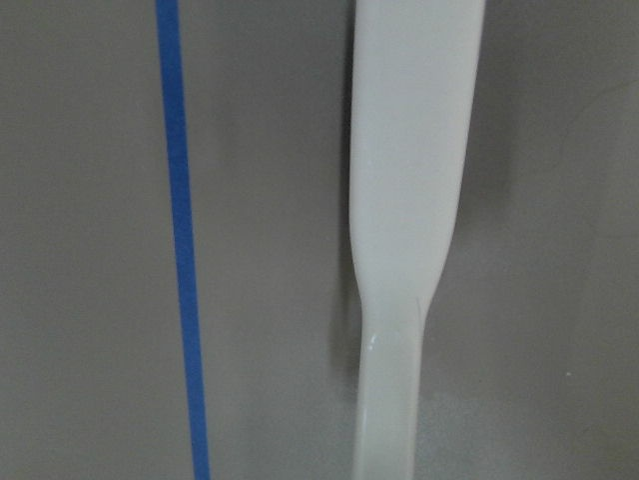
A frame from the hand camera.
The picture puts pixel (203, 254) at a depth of 230 millimeters.
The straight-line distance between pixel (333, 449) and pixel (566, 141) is 199 millimeters.
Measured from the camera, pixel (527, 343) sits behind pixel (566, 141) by 33 millimeters.
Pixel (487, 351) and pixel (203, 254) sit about 151 millimeters from each other.
